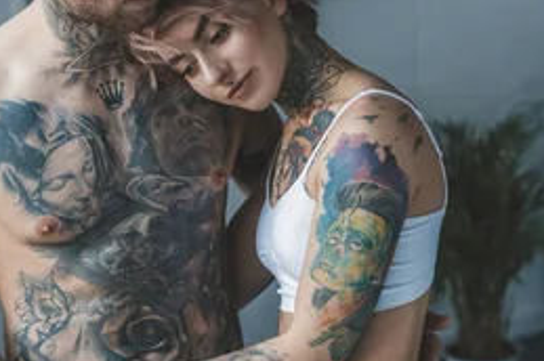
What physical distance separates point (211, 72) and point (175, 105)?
0.50 feet

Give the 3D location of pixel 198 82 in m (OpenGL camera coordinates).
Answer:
(-0.08, 0.11, -1.70)

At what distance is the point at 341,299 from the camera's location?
1.63 metres

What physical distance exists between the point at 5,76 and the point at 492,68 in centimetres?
274

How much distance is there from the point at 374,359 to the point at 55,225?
41 cm

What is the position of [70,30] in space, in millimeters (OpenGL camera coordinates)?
(-240, 179, -1760)

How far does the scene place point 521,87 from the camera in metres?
4.39

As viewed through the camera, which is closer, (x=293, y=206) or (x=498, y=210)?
(x=293, y=206)

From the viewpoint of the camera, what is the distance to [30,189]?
175cm

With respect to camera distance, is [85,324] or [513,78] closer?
[85,324]

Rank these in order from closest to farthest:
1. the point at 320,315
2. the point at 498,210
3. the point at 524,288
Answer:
the point at 320,315 < the point at 498,210 < the point at 524,288

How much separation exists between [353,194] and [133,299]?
1.14ft

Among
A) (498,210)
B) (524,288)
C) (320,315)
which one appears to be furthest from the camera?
(524,288)

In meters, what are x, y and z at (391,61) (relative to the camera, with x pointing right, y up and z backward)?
(0.33, 0.33, -4.14)

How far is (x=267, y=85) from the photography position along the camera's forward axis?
170 centimetres

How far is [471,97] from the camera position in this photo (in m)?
4.30

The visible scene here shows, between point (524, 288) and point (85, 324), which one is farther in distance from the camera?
point (524, 288)

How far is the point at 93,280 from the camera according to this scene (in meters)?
1.79

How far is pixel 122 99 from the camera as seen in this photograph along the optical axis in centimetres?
179

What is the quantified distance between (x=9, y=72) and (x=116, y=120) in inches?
5.5

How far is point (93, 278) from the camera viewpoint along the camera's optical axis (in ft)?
5.88

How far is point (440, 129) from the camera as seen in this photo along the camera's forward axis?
398 centimetres

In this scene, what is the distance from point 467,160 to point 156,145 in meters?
2.17
